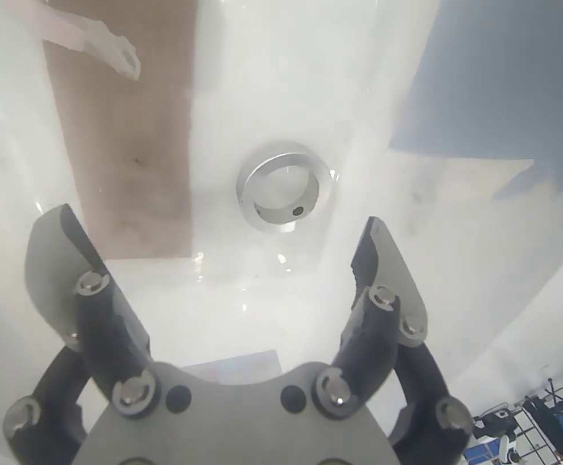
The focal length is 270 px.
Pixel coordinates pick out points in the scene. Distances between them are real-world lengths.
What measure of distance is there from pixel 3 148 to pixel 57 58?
0.055 metres

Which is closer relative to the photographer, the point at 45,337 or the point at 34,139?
the point at 34,139

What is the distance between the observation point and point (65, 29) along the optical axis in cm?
9.0

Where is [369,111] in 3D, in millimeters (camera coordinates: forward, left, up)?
(148, -47, 65)

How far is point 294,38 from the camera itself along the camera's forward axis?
11.7 cm

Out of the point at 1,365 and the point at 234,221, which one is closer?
the point at 234,221

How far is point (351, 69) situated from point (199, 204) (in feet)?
0.353

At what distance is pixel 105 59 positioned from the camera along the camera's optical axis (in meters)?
0.101

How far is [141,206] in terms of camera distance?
0.486 ft

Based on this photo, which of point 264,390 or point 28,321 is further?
point 28,321

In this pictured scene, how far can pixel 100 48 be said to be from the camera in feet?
0.320

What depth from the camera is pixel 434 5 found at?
122 millimetres

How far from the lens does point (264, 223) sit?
0.173m

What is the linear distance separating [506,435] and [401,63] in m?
3.683

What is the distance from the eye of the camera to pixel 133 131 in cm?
12.2

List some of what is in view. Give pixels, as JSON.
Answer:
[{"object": "metal ring", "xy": [284, 188]}]

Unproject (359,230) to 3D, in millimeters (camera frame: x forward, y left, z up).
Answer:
(200, -54, 1)

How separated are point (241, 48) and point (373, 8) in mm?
62
